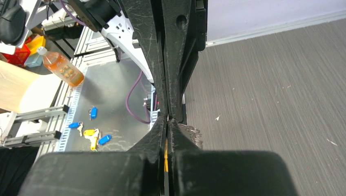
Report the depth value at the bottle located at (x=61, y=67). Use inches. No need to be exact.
~28 inches
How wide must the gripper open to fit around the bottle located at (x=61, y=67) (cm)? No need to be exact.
~8 centimetres
